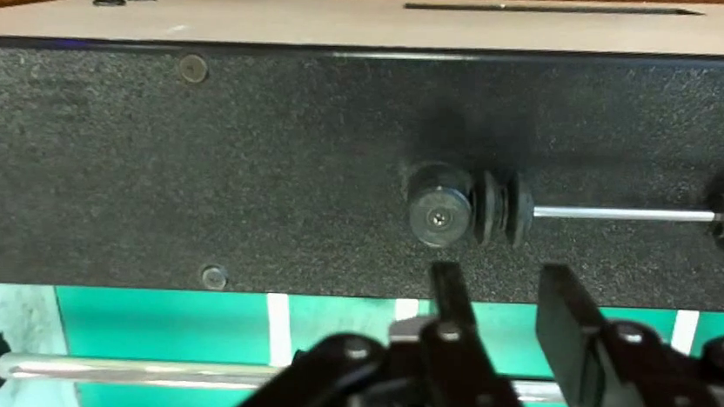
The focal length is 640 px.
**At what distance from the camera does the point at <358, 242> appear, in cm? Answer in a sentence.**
The point at <358, 242> is at a depth of 28.9 centimetres.

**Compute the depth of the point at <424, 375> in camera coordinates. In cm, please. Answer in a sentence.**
The depth of the point at <424, 375> is 11.9 centimetres.

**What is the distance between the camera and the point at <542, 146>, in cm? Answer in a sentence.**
Relative to the camera, the point at <542, 146> sits at a depth of 26.7 centimetres.

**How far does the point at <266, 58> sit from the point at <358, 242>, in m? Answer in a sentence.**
The point at <358, 242> and the point at <266, 58> sit about 0.088 metres from each other.

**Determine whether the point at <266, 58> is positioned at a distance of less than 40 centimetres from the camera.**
yes

